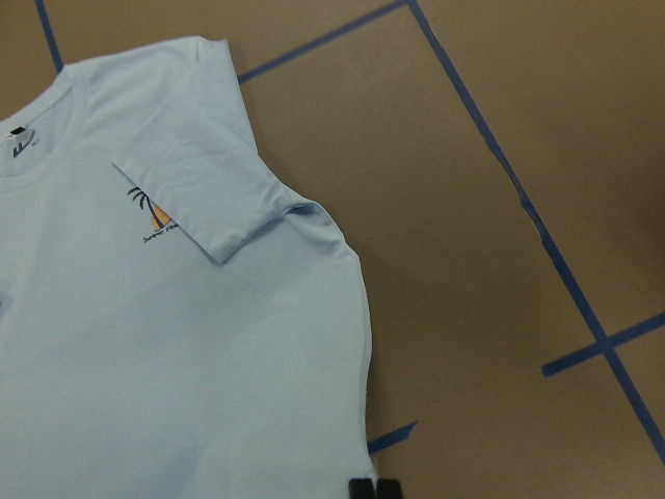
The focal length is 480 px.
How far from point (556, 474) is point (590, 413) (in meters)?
0.06

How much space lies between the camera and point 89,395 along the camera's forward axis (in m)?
0.47

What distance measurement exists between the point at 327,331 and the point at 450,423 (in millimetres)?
136

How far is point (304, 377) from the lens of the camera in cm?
44.7

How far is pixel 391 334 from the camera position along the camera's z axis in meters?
0.45

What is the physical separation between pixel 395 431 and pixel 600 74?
0.40 m

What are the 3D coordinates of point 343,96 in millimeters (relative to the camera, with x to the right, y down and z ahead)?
(10, -161, 508)

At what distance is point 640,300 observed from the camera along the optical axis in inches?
16.58

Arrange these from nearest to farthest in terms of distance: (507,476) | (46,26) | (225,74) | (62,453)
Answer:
(507,476) < (62,453) < (225,74) < (46,26)

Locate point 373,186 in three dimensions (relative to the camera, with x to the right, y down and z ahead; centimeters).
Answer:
(4.0, -6.1, 48.1)

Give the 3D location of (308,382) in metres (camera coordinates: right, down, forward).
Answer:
(-0.024, 0.124, 0.445)

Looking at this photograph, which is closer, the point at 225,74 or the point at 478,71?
the point at 478,71

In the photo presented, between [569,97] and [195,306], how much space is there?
424mm

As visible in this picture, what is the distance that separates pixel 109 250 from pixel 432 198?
338 mm

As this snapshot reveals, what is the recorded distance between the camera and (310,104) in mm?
512

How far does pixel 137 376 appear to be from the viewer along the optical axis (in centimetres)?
47.0

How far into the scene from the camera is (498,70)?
1.606ft

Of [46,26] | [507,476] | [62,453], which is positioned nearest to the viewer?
[507,476]

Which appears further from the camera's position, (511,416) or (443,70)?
(443,70)

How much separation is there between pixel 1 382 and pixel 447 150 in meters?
0.51

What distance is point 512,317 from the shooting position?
1.423ft

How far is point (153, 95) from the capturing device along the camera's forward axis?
541 millimetres

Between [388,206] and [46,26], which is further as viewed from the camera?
[46,26]
